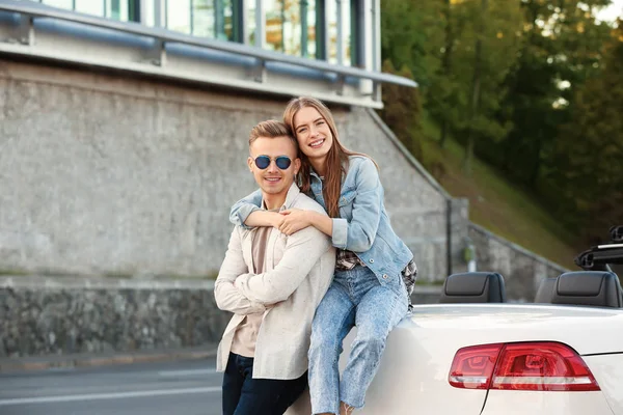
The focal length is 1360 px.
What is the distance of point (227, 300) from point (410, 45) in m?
60.0

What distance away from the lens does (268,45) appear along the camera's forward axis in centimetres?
3180

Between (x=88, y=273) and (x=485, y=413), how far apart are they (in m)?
23.1

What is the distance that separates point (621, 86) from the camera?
65.1 m

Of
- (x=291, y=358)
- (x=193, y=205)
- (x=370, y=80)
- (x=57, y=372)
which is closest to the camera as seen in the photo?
(x=291, y=358)

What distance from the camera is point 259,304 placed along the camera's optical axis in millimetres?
4625

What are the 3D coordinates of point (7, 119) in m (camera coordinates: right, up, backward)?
(-5.61, 1.62, -25.12)

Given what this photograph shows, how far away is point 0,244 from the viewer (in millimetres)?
24812

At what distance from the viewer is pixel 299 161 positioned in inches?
190

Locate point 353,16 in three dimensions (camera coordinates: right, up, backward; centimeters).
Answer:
(112, 508, -3606)

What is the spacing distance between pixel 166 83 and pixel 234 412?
25.0 metres

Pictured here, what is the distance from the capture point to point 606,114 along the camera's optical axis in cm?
6512

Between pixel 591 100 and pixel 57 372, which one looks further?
pixel 591 100

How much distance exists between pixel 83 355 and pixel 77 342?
663 mm

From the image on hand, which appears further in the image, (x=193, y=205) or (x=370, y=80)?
(x=370, y=80)

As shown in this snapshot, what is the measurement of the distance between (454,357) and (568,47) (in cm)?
7218

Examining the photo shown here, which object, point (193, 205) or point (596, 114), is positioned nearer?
point (193, 205)

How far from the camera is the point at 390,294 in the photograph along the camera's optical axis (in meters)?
4.71

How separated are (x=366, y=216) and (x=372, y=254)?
14 cm

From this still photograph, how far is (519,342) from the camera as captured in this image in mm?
4273

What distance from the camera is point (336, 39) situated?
114 feet

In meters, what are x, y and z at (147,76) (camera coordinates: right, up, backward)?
(-3.45, 2.77, -28.67)

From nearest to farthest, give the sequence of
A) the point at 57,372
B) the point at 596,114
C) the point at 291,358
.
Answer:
the point at 291,358 < the point at 57,372 < the point at 596,114
